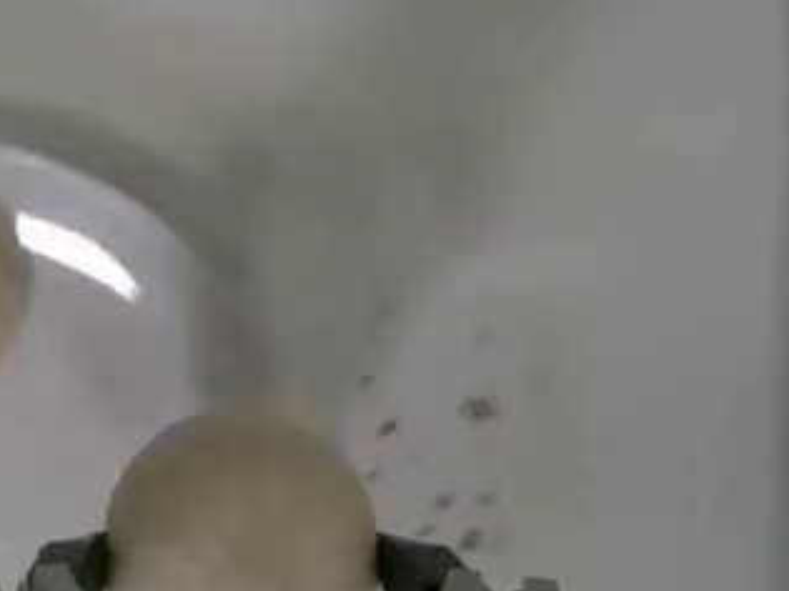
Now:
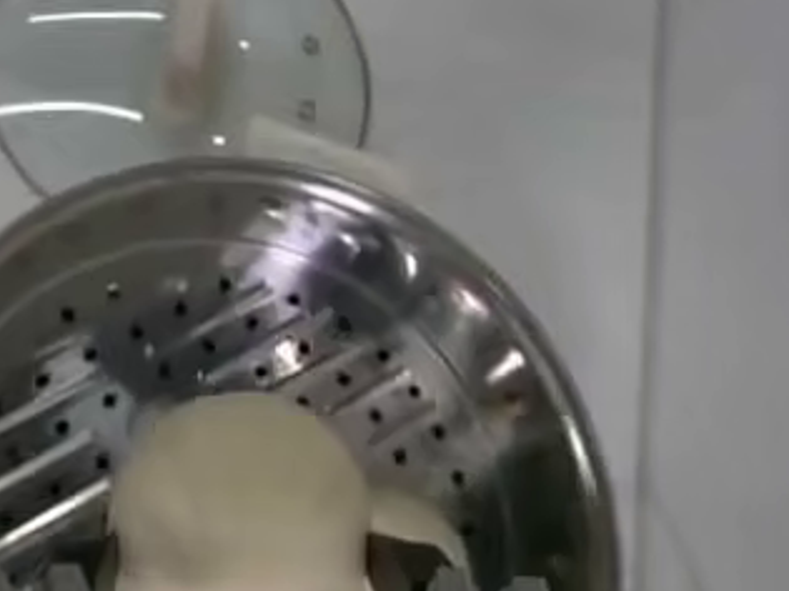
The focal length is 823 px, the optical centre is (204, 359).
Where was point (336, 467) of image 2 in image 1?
moved
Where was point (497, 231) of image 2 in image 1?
out of view
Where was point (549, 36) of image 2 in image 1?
out of view
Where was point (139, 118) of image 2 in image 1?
out of view
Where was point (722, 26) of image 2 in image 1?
out of view
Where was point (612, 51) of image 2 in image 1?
out of view
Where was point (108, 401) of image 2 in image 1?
out of view
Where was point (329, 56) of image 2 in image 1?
out of view
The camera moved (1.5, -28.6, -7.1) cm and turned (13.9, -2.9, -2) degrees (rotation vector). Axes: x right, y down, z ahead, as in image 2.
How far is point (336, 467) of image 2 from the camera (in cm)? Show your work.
In image 1: it moved, so can't triangulate
Estimated depth ≈ 23.2 cm
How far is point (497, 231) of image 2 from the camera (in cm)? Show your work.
In image 1: out of view, so can't triangulate
Estimated depth ≈ 59.8 cm
